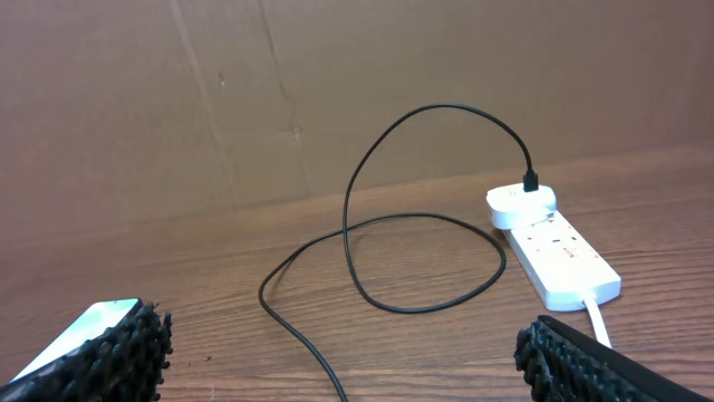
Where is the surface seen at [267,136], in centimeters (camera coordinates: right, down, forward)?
(-15.0, -10.8, 62.8)

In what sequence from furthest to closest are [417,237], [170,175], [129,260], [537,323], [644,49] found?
[170,175] → [129,260] → [644,49] → [417,237] → [537,323]

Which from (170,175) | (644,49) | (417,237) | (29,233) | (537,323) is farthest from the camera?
(29,233)

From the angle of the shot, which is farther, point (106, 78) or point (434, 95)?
point (106, 78)

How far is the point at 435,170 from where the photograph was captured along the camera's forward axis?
618 millimetres

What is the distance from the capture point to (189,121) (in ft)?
2.08

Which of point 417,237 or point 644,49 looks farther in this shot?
point 644,49

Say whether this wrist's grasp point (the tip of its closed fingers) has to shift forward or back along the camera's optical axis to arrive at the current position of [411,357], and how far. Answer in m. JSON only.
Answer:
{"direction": "forward", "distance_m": 0.209}

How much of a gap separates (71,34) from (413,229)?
642mm

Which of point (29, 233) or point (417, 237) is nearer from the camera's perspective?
point (417, 237)

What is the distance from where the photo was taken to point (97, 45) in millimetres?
599

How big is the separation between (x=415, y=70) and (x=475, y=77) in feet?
0.30

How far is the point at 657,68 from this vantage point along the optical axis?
51.5 cm

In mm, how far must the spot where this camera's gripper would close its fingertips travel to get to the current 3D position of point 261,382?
264

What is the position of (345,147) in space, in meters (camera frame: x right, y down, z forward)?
(-0.015, -0.087, 0.619)

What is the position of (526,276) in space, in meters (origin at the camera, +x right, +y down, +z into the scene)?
(0.171, 0.077, 0.359)

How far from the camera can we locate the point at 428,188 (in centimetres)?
58.5

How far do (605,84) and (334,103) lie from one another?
0.41 meters

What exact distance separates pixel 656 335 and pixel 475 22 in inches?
17.05

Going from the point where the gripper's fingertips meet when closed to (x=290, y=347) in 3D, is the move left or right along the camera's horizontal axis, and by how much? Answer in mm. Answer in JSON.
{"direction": "left", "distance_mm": 60}

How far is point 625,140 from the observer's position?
56.2cm

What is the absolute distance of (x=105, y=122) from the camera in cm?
65.3

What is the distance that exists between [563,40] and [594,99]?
0.339ft

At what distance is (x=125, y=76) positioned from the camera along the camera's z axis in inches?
24.21

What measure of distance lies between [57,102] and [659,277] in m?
0.91

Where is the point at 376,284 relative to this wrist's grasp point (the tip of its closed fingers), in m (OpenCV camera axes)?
(0.025, 0.058, 0.304)

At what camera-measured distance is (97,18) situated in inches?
22.92
